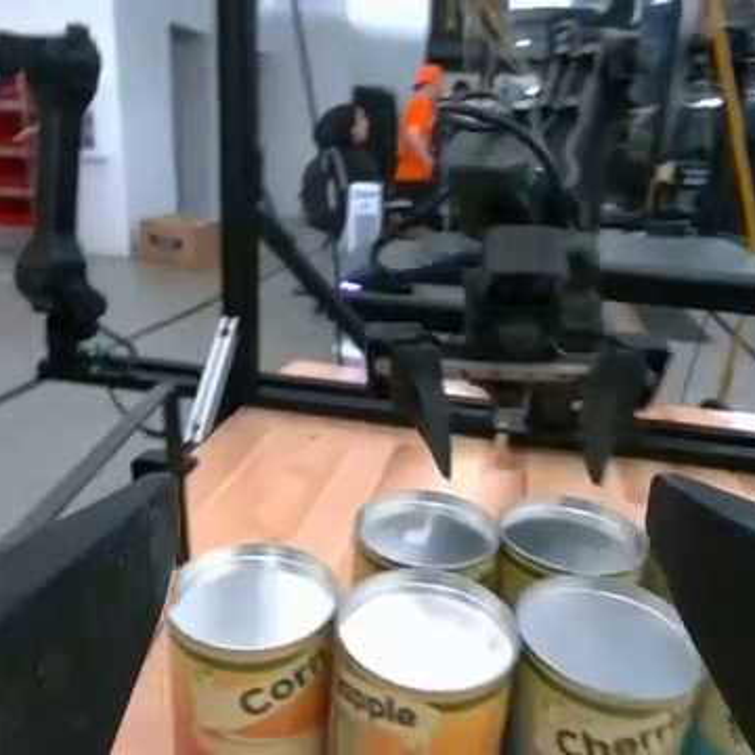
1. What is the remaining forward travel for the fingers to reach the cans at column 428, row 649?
around 10.0cm
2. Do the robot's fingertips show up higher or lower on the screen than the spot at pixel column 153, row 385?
lower
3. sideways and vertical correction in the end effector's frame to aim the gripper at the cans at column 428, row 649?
1.4cm right, then 12.1cm down
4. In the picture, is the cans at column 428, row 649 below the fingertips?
yes
